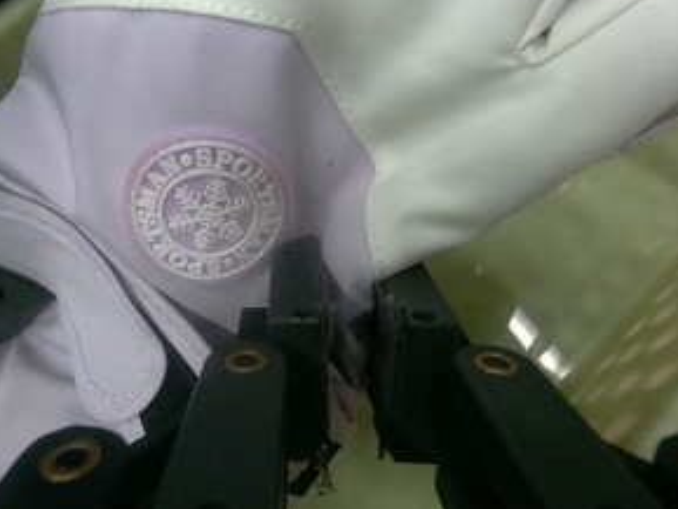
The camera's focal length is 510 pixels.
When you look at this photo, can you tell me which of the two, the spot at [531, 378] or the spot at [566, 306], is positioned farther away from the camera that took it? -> spot at [566, 306]
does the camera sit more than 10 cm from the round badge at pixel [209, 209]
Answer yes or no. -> no
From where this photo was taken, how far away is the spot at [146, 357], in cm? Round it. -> 9
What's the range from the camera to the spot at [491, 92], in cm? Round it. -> 8
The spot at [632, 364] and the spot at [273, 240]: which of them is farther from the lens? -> spot at [632, 364]
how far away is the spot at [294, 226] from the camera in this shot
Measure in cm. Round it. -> 9
